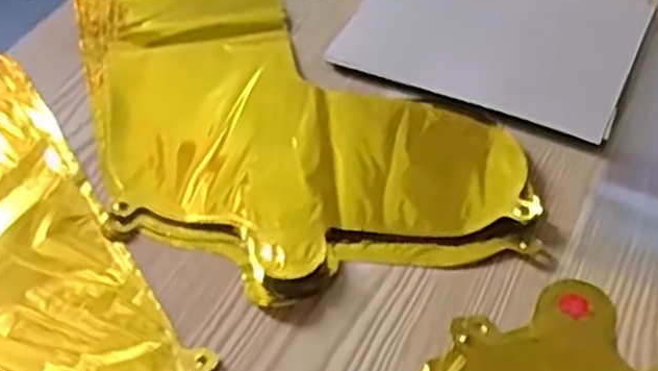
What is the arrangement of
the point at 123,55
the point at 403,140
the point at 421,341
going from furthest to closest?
1. the point at 123,55
2. the point at 403,140
3. the point at 421,341

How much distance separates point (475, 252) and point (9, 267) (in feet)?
0.862

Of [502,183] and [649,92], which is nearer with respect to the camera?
[502,183]

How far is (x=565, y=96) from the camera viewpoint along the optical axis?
560mm

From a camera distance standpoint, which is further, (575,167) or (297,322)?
(575,167)

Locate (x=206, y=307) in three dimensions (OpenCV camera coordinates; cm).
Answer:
(-6.6, 6.6, 44.0)

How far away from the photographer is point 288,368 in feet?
1.367

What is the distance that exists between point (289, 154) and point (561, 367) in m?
0.205

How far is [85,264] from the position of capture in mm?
458

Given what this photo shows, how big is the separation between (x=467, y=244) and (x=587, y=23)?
237mm

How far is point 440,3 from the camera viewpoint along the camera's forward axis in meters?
0.634

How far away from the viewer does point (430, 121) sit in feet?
1.773

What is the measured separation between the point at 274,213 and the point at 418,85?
16.2 centimetres

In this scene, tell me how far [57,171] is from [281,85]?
0.522 feet

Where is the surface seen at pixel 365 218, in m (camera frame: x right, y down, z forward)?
(0.022, 0.019, 0.478)

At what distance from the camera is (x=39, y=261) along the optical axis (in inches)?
18.03

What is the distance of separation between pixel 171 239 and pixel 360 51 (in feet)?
0.688

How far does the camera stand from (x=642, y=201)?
49.9 centimetres

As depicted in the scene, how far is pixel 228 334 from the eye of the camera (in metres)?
0.429

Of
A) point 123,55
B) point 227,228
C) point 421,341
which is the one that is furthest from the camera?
point 123,55

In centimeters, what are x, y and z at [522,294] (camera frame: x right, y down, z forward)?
(10.6, 6.0, 44.9)

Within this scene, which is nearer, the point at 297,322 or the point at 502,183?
the point at 297,322

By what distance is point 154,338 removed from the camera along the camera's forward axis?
42.6 centimetres
